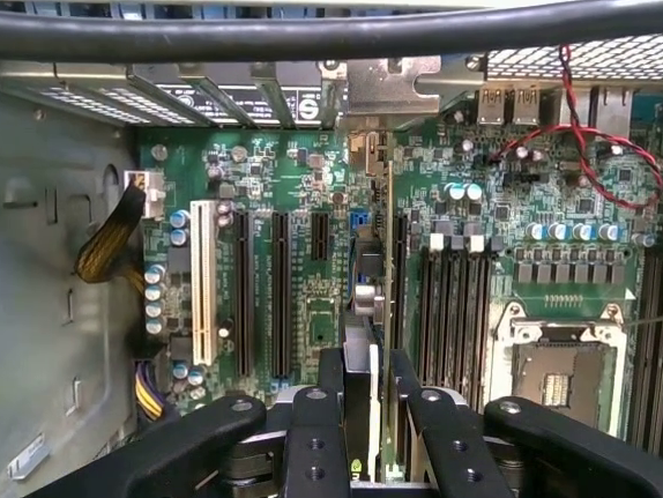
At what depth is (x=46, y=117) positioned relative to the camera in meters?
0.169

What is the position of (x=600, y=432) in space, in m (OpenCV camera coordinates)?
(0.056, 0.038, 0.094)

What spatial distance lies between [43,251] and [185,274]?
8.3 cm

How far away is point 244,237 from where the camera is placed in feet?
0.782

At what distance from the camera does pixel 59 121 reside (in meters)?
0.177

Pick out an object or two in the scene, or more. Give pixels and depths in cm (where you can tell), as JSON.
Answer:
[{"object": "gpu", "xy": [381, 284]}, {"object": "motherboard", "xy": [306, 192], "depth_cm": 24.4}]

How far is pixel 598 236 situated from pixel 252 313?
194mm

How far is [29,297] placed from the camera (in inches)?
6.44

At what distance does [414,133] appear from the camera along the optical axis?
0.789ft

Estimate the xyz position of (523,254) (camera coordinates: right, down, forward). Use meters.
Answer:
(0.105, 0.003, 0.248)

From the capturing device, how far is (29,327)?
163 millimetres

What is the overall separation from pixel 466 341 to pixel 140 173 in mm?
191

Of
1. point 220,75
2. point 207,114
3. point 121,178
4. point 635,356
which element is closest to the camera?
point 220,75

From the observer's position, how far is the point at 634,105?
0.231 m

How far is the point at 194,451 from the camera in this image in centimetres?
8.8

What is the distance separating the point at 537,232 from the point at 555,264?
0.022 metres

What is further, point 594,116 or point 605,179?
point 605,179

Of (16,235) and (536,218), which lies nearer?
(16,235)
